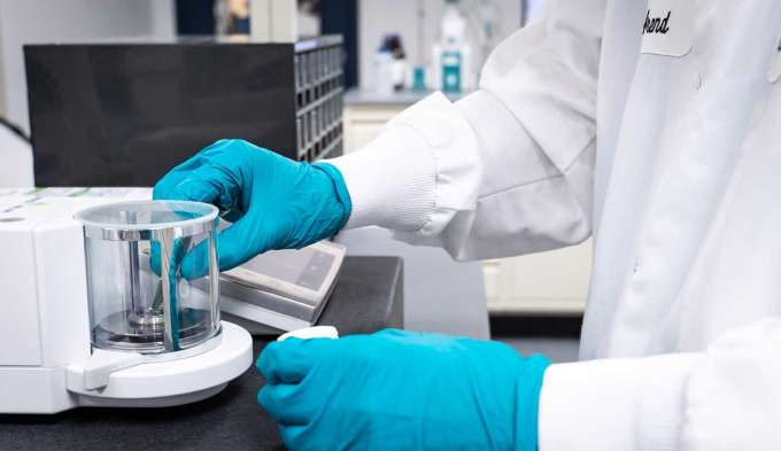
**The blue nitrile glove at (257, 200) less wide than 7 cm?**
no

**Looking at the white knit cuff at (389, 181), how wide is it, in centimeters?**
8.7 cm

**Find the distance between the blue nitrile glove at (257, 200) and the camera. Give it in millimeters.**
1052 mm

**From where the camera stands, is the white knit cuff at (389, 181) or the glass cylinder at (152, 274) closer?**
the glass cylinder

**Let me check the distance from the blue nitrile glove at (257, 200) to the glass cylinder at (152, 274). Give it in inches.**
5.7 in

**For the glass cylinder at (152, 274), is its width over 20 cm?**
no

